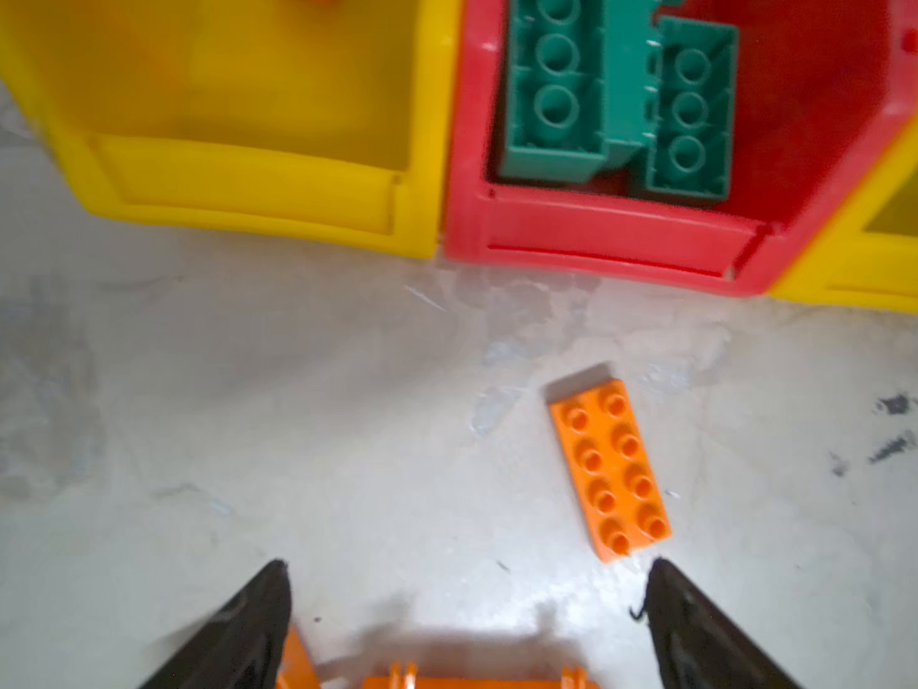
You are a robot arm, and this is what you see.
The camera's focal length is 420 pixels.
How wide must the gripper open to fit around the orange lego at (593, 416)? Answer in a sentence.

Edge to edge, the orange lego at (593, 416) spans 32 mm.

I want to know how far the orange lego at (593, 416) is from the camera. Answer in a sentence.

The camera sees the orange lego at (593, 416) at a depth of 172 mm.

